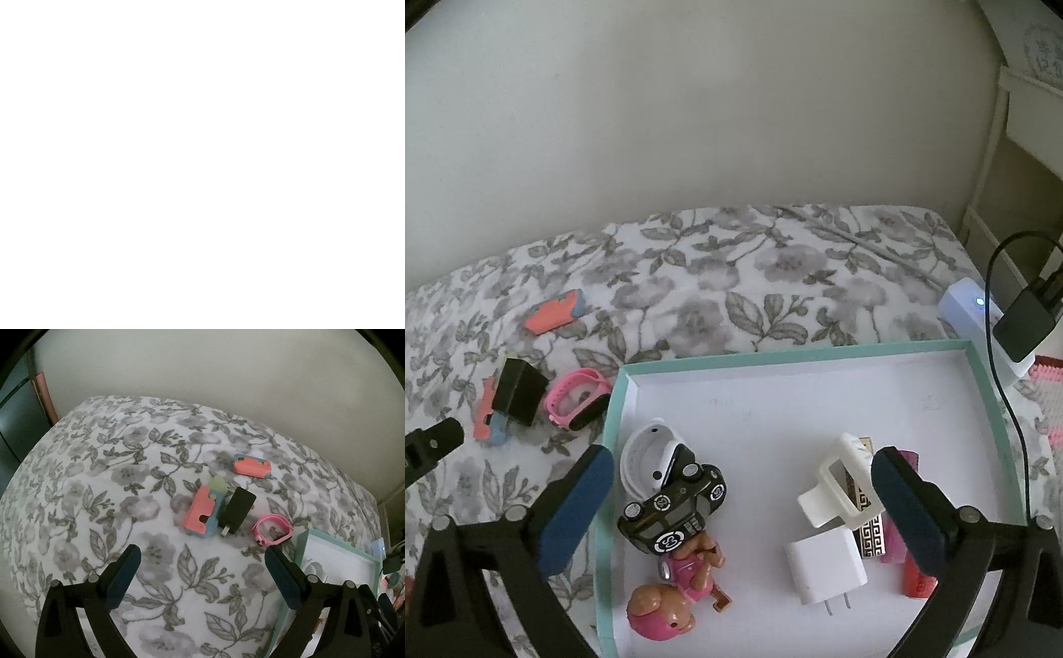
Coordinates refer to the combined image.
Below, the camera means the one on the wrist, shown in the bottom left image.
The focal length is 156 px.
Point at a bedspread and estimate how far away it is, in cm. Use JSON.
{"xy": [101, 481], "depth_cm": 24.6}
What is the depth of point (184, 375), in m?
0.343
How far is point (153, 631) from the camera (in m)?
0.145
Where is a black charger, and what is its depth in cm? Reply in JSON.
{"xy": [237, 510], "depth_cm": 19.6}
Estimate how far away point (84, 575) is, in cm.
16.7
